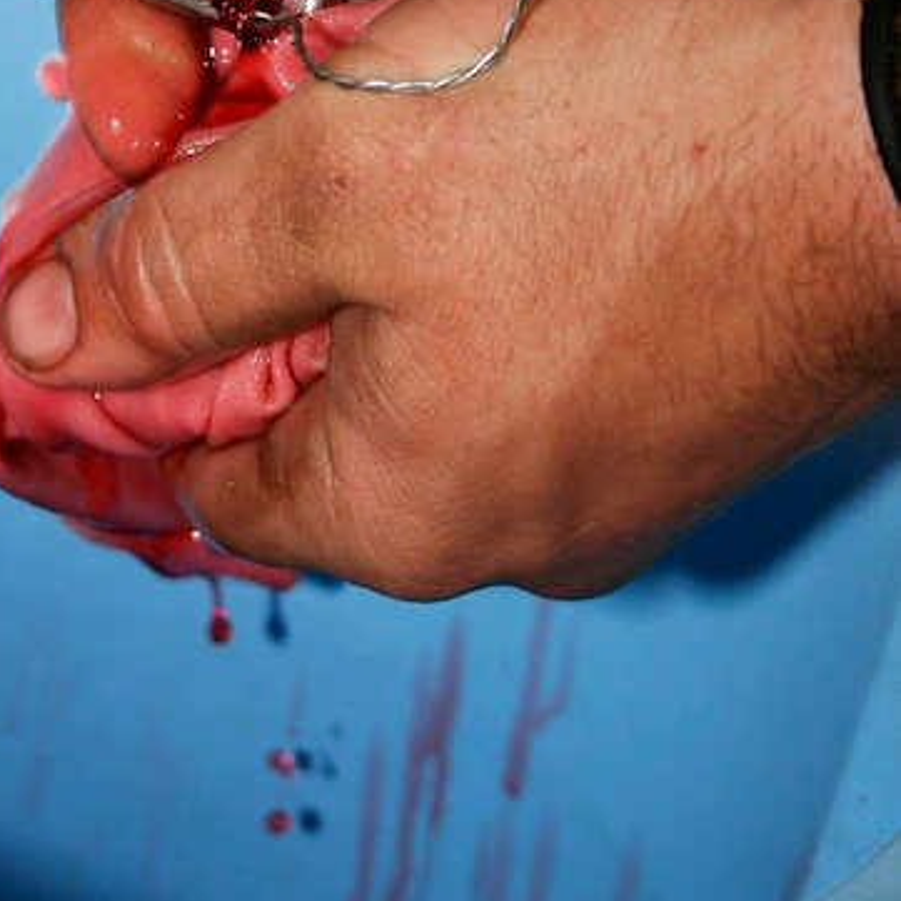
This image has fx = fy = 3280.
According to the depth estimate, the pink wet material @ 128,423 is 48cm from the camera.
